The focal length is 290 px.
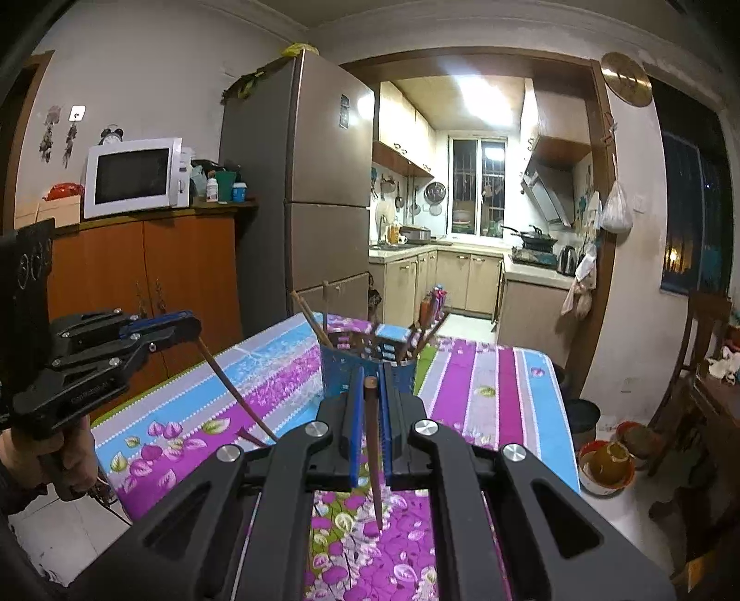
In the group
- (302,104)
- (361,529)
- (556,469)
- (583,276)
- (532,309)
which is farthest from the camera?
(532,309)

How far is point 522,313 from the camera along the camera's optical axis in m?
1.576

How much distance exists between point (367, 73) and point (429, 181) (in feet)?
6.898

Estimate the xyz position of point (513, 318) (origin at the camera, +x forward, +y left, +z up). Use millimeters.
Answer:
(1614, -881, -80)

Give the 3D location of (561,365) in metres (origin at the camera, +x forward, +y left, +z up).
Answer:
(1.531, -1.239, -0.390)

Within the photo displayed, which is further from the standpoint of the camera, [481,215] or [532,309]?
[481,215]

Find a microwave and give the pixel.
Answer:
(134, 178)

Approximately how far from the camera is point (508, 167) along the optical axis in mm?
3009

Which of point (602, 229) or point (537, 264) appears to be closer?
point (602, 229)

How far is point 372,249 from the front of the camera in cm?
230.9

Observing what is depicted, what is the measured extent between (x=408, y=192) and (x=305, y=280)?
9.283 feet

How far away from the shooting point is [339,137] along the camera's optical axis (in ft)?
3.641

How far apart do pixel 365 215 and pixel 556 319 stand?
1.291 meters

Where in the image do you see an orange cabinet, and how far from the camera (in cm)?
(153, 273), 75.4 cm

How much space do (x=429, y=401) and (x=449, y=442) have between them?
18.15 inches

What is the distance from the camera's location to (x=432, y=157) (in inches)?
123.73

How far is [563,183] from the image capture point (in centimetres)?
172.2

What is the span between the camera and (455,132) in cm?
310.0

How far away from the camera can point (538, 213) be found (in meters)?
2.793
